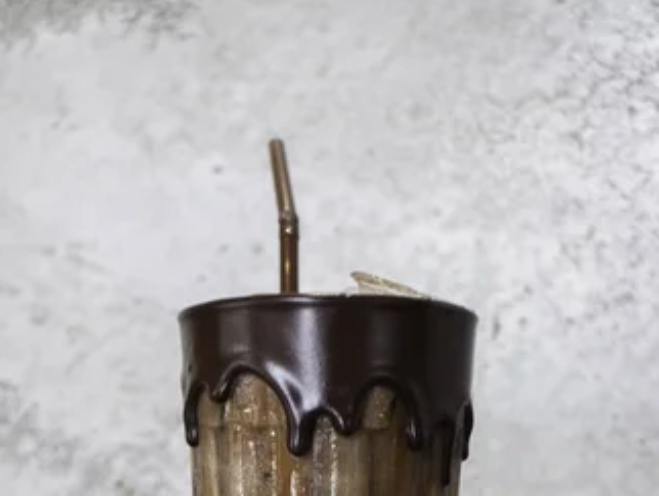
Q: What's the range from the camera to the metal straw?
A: 48.5 cm
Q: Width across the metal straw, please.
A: 0.5 cm
